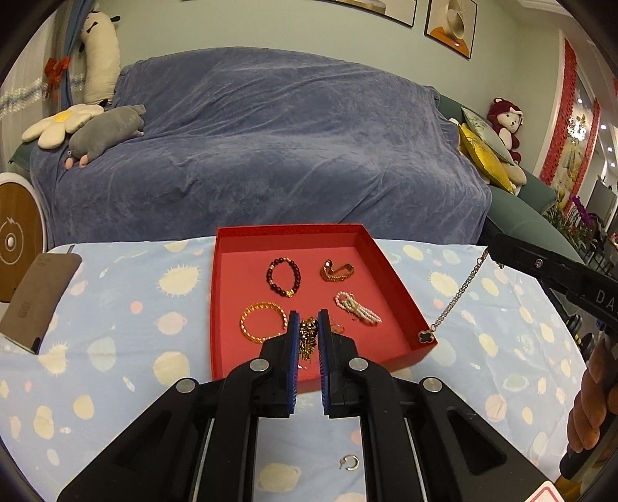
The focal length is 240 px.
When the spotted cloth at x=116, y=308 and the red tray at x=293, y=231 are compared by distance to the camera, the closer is the spotted cloth.
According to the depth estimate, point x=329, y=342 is 9.0cm from the camera.
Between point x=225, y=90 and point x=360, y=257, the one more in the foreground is point x=360, y=257.
